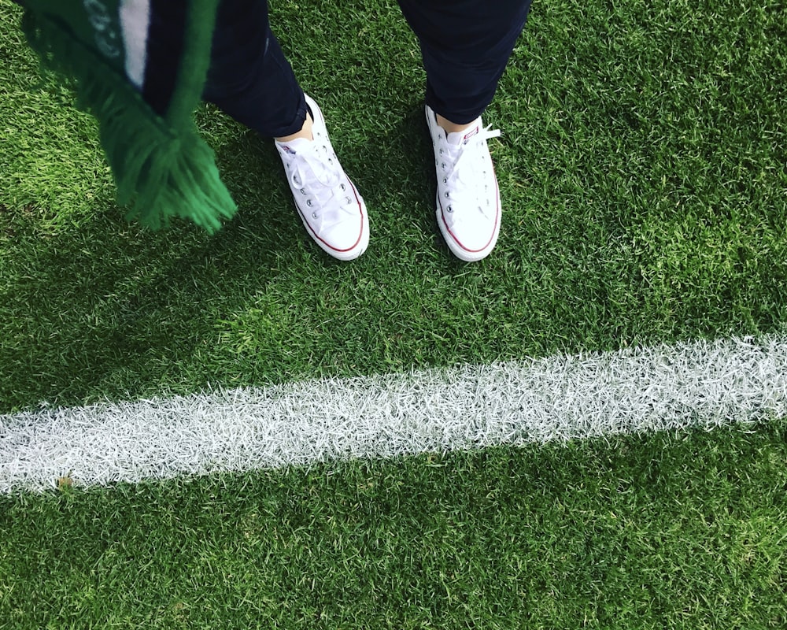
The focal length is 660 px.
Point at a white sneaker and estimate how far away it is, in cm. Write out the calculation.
Pixel: (324, 192)
Endpoints: (307, 94), (351, 258)
Apparent size = sqrt((351 - 307)^2 + (258 - 94)^2) = 170 px
Actual size ≈ 23.0 cm
Depth = focal length * actual size / apparent size = 660 * 23.0 / 170 = 89.3 cm
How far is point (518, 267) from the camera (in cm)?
90.7
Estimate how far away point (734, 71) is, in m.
0.927
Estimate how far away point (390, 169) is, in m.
0.934
